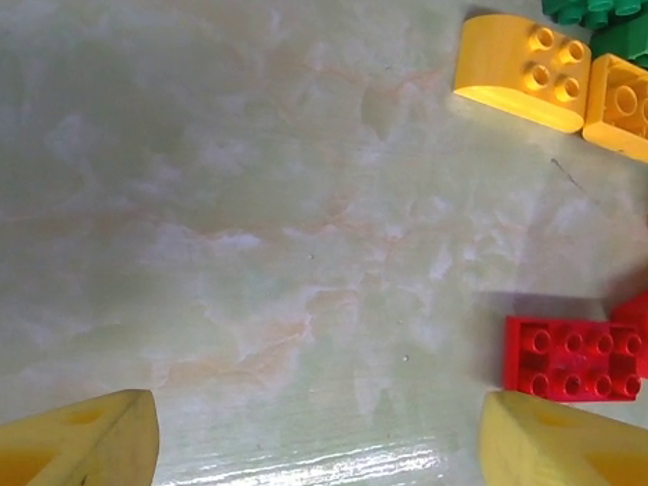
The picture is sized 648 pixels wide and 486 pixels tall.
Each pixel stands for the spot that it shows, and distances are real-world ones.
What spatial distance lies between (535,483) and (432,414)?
146 millimetres

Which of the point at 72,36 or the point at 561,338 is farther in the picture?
the point at 561,338

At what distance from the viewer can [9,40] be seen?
16.1 cm

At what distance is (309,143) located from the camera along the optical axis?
19.8cm

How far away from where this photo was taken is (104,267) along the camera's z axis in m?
0.171

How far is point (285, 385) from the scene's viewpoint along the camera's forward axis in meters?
0.193

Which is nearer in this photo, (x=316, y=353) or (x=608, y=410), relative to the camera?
(x=316, y=353)

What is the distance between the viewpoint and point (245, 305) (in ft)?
0.617

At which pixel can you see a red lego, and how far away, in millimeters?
(573, 357), 218 millimeters

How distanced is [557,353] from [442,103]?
0.357 ft

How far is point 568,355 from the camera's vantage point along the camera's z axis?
21.5 centimetres

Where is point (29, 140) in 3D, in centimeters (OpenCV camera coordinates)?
(-9.1, -3.2, 16.3)

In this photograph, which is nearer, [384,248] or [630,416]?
[384,248]

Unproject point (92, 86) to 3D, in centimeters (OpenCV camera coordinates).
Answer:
(-7.5, -5.0, 17.0)

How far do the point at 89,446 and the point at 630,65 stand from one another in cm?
24.6

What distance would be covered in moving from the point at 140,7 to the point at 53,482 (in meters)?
0.158

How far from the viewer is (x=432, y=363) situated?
216 mm

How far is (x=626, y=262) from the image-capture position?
257 mm
